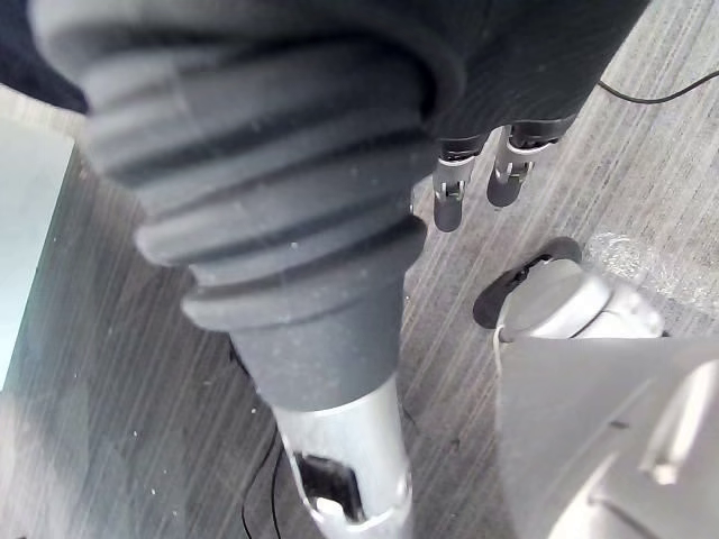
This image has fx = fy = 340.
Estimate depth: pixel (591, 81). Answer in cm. Close to 9.9 cm.
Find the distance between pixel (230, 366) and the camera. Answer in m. It's roughly 0.798 m from the lens.
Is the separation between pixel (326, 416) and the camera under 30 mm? No
